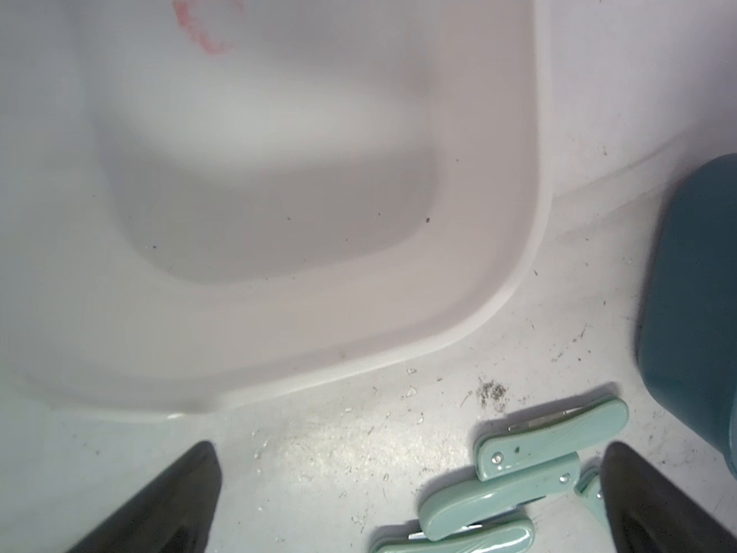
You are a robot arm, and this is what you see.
Q1. Which direction along each gripper axis, and how far, to get the fingertips on the white tub at pixel <214, 181> (cm)? Digits only. Count right and down and forward as positive.
A1. (-8.0, -4.1, 8.6)

